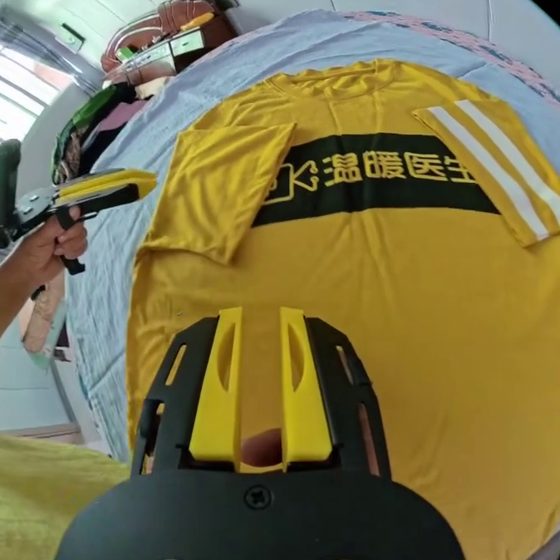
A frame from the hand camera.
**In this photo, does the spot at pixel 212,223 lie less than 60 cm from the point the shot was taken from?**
yes

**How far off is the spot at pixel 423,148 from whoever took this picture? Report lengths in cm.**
23.4 cm

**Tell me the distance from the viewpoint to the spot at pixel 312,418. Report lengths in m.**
0.063 m

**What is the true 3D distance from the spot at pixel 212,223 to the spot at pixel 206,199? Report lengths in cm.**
4.5 cm

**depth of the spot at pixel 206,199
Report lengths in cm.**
29.8 cm

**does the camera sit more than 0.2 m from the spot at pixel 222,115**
yes

